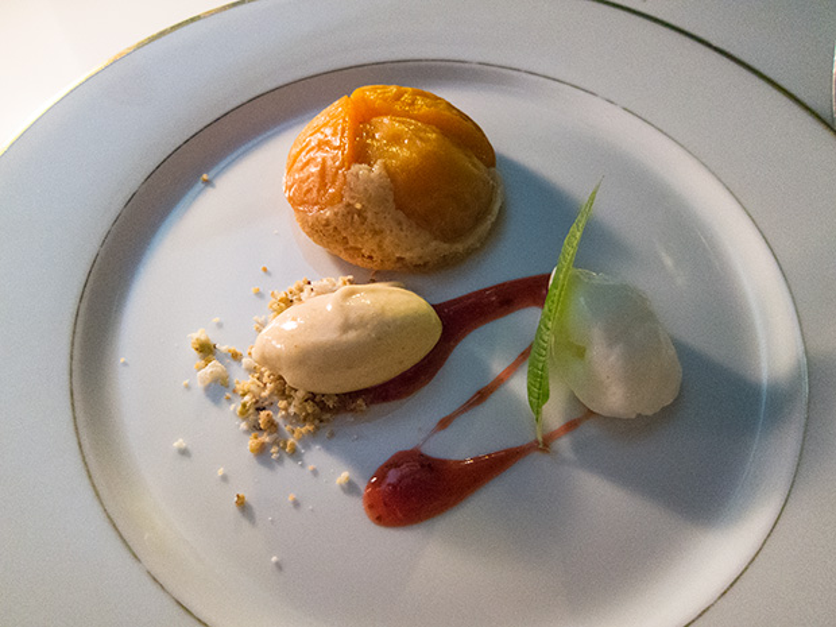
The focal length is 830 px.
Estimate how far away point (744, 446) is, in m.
0.22
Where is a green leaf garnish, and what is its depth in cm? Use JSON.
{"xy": [552, 314], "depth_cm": 20.9}
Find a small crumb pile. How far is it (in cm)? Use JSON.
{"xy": [270, 389], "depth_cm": 23.5}
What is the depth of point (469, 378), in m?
0.24
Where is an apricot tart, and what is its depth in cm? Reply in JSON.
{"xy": [393, 180], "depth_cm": 24.7}
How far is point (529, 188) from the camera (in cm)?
27.3
